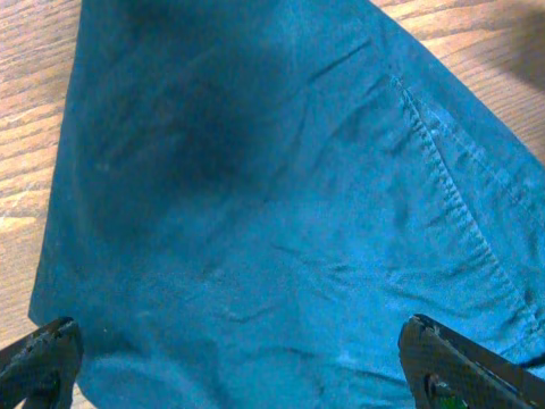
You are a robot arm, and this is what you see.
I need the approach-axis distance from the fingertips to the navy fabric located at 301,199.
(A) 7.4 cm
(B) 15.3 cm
B
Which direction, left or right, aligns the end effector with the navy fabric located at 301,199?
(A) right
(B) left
A
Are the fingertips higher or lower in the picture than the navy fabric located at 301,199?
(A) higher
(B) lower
B
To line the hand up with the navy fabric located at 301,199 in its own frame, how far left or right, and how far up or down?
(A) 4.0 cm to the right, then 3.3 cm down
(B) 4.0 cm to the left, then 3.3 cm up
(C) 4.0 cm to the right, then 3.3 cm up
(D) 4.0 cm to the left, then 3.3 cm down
A
